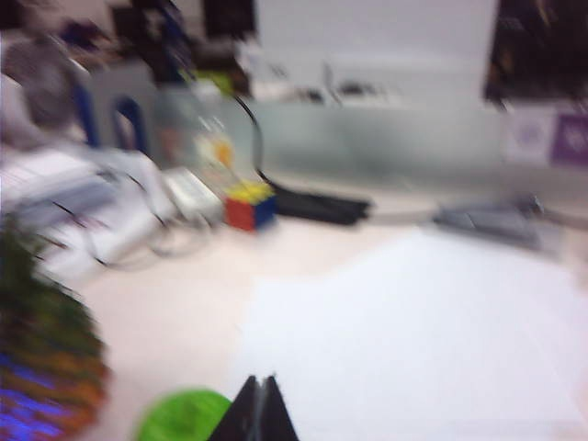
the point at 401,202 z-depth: 71.3 cm
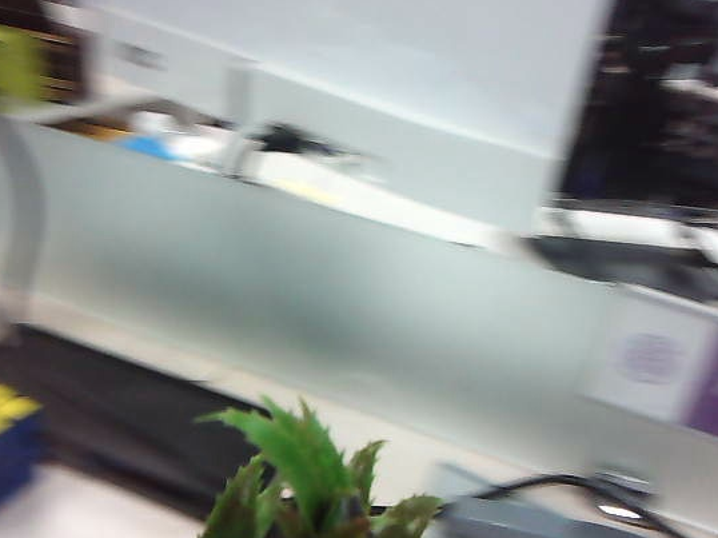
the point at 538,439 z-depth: 44.4 cm
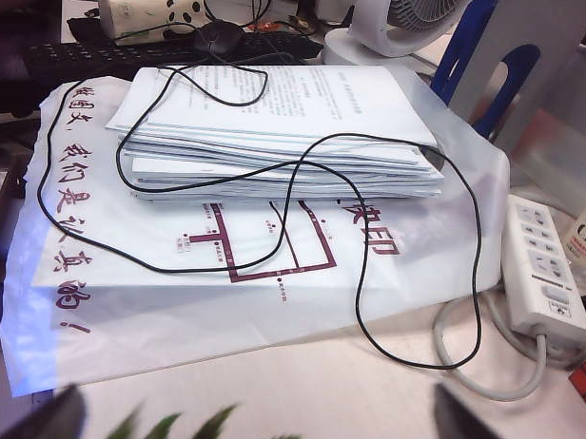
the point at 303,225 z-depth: 40.6 cm
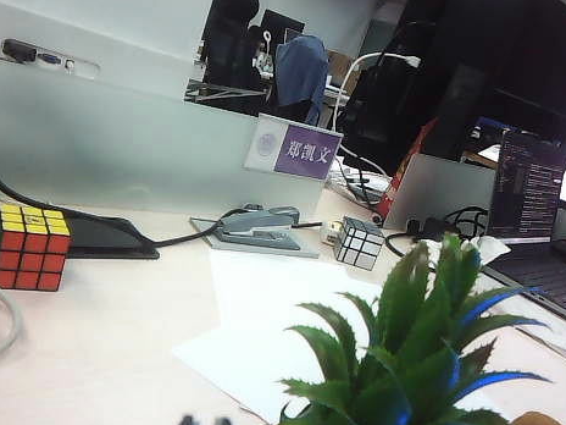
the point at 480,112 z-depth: 126.9 cm
